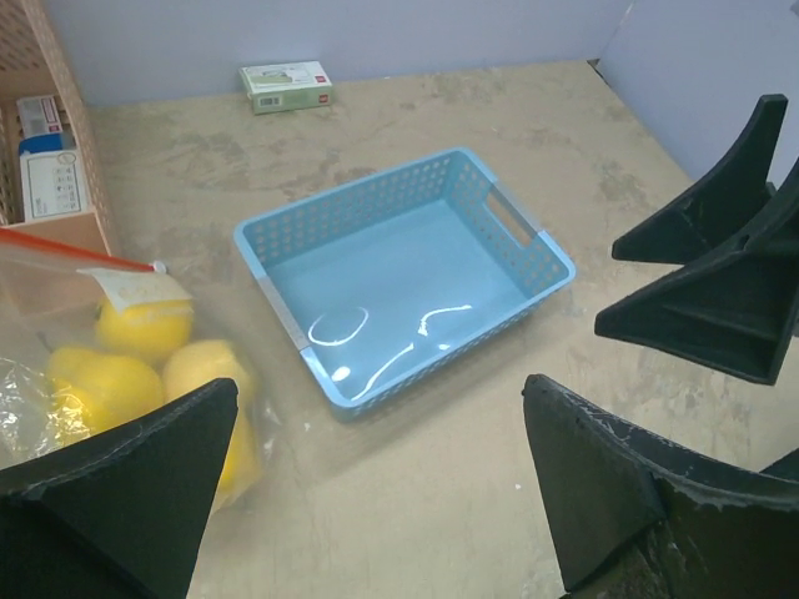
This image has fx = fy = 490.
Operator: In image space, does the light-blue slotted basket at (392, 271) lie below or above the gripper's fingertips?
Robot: above
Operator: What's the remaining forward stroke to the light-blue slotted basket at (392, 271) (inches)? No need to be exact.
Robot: 13 inches
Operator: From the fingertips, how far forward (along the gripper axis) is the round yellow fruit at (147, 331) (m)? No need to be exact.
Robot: 0.16 metres
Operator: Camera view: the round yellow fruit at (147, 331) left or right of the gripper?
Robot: left
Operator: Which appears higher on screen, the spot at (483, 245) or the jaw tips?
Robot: the spot at (483, 245)
